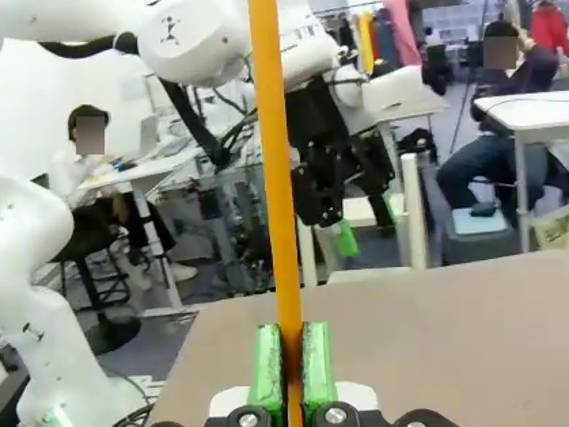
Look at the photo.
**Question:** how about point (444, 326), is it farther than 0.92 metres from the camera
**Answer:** no

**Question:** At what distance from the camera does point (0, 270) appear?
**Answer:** 56.7 centimetres

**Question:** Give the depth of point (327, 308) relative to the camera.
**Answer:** 68.7 centimetres

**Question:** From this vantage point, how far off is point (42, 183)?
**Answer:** 248.2 centimetres

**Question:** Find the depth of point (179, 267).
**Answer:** 287.2 centimetres

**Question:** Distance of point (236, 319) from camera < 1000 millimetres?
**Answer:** yes

